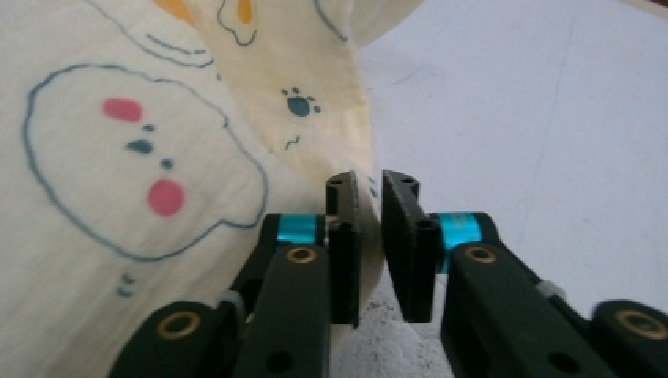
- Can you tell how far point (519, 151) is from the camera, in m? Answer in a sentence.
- Point (519, 151) sits 0.159m from the camera.
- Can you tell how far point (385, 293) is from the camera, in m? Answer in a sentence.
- Point (385, 293) sits 0.108m from the camera.
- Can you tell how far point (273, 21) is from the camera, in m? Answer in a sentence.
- Point (273, 21) sits 0.136m from the camera.
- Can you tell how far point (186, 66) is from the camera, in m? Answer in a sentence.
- Point (186, 66) sits 0.136m from the camera.
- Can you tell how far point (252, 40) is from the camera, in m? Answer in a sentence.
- Point (252, 40) sits 0.139m from the camera.
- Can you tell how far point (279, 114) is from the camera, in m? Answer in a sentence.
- Point (279, 114) sits 0.132m from the camera.
